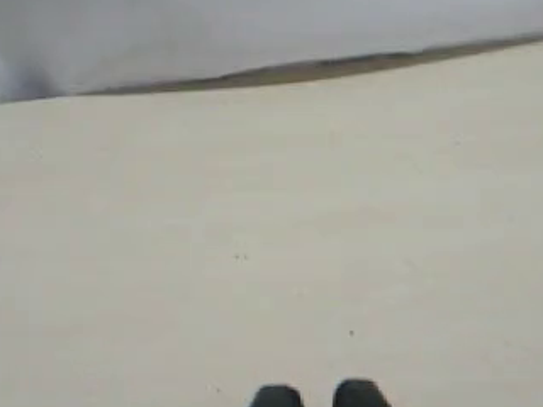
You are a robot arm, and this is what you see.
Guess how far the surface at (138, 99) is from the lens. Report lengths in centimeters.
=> Around 74.4 cm.
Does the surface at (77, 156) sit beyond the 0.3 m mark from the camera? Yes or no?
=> Yes.
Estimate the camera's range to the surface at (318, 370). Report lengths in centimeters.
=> Depth: 40.1 cm.
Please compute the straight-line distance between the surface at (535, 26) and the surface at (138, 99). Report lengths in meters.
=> approx 0.346 m
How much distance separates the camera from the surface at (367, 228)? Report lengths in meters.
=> Roughly 0.507 m.
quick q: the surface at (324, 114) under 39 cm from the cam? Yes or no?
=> No.
